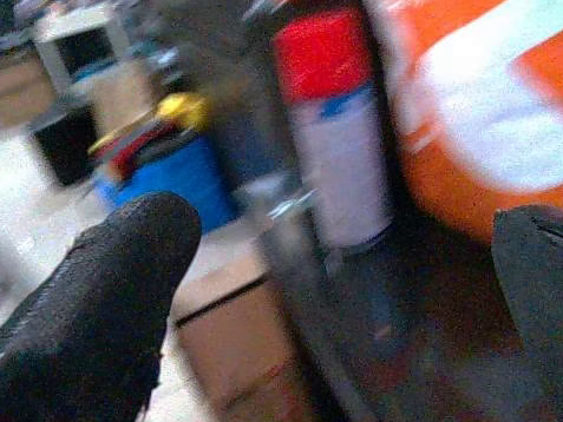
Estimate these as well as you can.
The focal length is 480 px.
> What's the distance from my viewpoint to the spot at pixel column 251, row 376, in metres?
0.868 m
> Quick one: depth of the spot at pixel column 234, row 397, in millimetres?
875 mm
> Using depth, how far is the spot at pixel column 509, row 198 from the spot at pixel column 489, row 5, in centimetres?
12.9 cm
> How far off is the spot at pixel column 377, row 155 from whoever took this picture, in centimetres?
40.4 cm
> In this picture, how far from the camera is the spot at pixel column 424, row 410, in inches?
12.3 in
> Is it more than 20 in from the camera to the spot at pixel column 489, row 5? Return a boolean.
false
